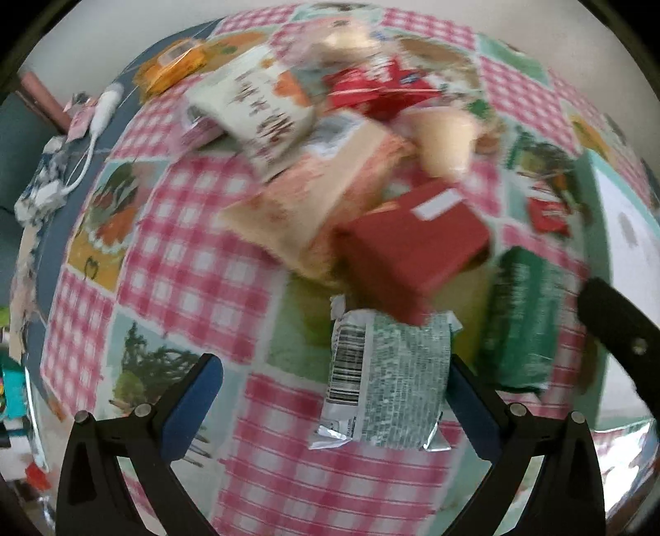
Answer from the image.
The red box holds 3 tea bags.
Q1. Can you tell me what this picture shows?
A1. A black gripper reaches toward a pile of packaged items, including a red box and several packets, on a round table with a pink-and-white checked cloth.

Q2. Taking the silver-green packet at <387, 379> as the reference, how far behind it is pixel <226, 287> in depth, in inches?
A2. 1.6 inches

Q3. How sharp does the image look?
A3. It is somewhat soft and blurry, especially among the items farther back.

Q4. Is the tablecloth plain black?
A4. No, it has pink-and-white checks and printed pictures.

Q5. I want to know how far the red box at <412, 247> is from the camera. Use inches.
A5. 3.6 inches

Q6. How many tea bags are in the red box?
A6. 3 tea bags

